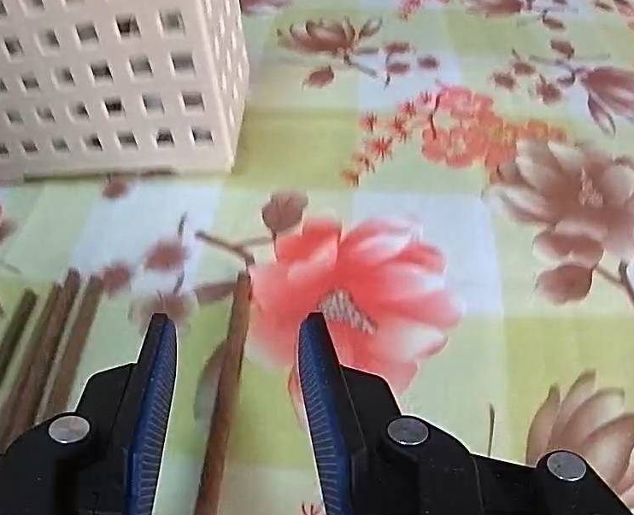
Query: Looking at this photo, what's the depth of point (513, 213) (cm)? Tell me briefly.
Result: The estimated depth of point (513, 213) from the camera is 20.9 cm.
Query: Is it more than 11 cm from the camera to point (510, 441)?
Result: yes
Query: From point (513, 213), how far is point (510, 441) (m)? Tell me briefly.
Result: The estimated distance from point (510, 441) to point (513, 213) is 0.096 m.
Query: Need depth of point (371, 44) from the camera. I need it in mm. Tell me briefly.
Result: Seen from the camera, point (371, 44) lies at a depth of 294 mm.
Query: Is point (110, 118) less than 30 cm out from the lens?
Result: yes
